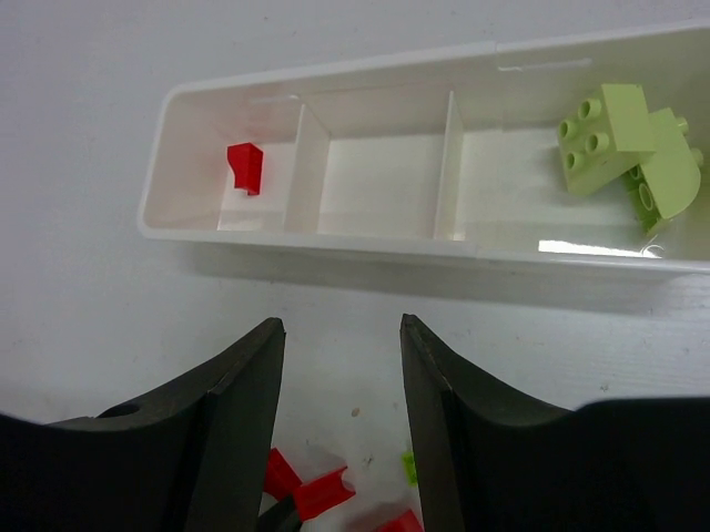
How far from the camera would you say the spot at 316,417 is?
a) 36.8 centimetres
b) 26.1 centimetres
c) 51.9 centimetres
b

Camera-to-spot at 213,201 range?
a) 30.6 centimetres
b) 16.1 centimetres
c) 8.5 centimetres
a

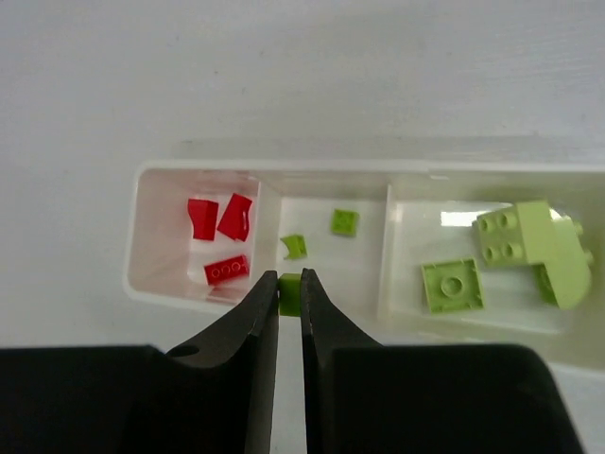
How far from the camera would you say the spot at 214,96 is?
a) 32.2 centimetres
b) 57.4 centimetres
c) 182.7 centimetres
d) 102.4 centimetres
a

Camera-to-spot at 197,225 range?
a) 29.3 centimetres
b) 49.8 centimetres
a

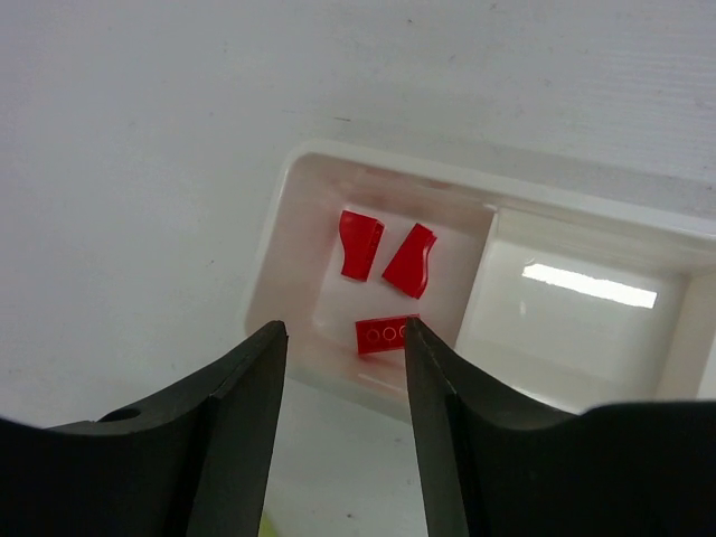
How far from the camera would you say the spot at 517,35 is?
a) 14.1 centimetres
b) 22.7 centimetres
b

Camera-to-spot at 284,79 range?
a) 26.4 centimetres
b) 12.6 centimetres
a

